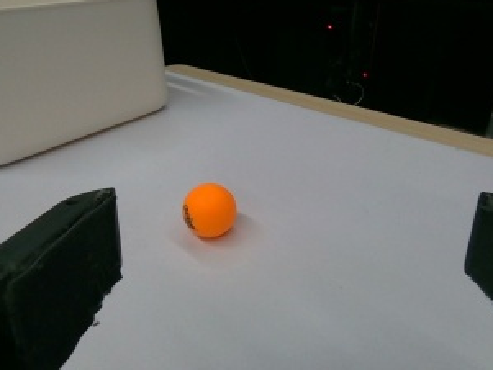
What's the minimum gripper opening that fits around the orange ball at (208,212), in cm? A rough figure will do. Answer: 4
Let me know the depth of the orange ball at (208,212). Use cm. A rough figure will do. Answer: 25
